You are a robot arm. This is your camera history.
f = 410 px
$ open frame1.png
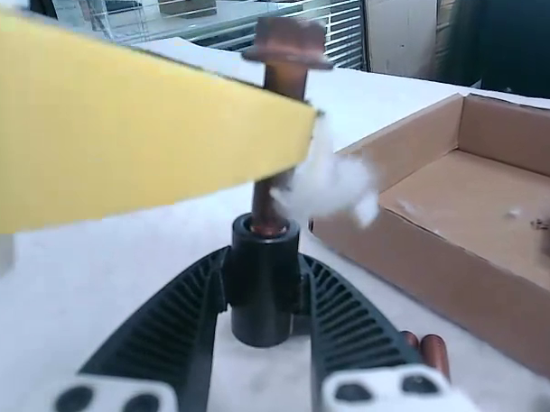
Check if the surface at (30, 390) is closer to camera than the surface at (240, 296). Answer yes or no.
No.
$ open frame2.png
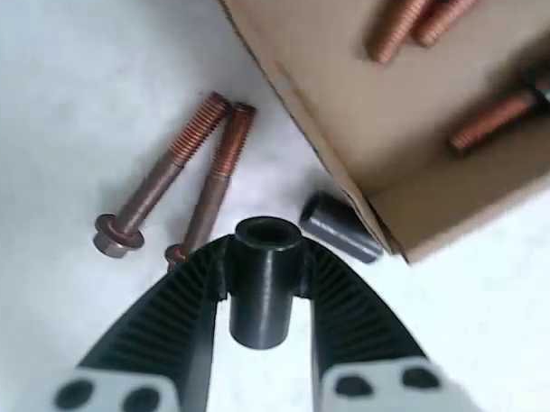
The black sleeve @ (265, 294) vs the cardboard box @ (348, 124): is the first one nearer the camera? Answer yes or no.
Yes.
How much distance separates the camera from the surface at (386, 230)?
15.1 centimetres.
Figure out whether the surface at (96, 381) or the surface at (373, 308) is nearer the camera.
The surface at (96, 381).
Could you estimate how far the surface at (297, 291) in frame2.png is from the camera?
12.4 centimetres.
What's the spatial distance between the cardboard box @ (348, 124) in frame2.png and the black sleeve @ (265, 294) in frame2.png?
7.7 centimetres.
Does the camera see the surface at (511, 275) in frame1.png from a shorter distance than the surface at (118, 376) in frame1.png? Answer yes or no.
No.
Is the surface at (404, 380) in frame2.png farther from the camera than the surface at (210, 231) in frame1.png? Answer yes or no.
No.
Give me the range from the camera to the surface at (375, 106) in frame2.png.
15.7 centimetres.
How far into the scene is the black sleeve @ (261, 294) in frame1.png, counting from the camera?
12.0 centimetres.
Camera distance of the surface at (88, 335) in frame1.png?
18.2 centimetres.
